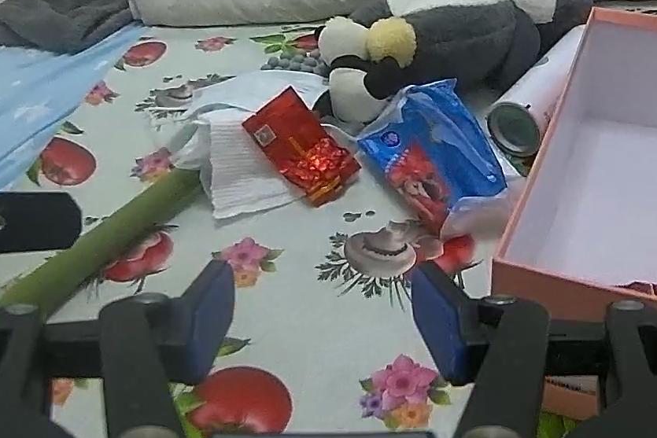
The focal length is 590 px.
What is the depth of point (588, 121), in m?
0.533
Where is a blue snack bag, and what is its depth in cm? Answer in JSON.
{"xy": [433, 152], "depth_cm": 49.3}
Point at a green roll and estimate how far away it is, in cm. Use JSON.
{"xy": [108, 236], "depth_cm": 47.1}
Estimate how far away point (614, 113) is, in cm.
52.2
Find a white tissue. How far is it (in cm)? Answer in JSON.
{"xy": [238, 167], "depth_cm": 51.1}
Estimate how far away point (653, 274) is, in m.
0.370
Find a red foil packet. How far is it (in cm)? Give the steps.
Position in the image: (301, 146)
Edges: (263, 106), (341, 192)
Size in the image = √((341 - 263)² + (192 - 106)²) = 116 px
Physical size ≈ 10.1 cm
Depth = focal length × physical size / size in the image = 590 × 10.1 / 116 = 51.4 cm
